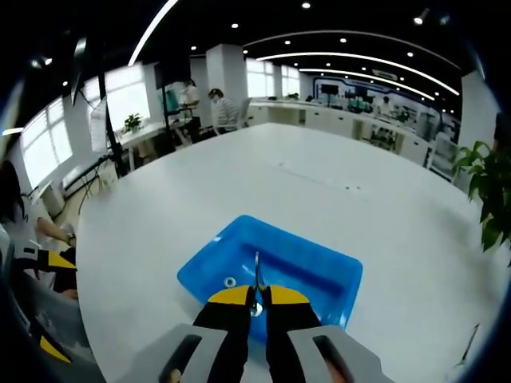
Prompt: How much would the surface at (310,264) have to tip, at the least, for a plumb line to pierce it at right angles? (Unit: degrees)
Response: ~80 degrees

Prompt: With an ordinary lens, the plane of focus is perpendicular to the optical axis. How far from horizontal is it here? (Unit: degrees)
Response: ~57 degrees

